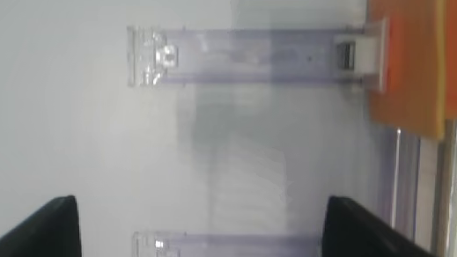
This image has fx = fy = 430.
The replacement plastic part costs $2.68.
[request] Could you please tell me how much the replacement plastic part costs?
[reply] It costs $2.68.
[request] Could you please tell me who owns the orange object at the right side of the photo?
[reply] I'm sorry, but I can't tell who owns it from the photo.
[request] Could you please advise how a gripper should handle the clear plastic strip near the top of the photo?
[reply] Please grip it gently and evenly, as thin clear plastic may crack or bend under too much force.
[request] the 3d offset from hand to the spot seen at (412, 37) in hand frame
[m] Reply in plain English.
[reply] 0.103 metres right, 0.028 metres up and 0.104 metres forward to get there.
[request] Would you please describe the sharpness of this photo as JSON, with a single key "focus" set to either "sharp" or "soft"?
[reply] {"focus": "soft"}
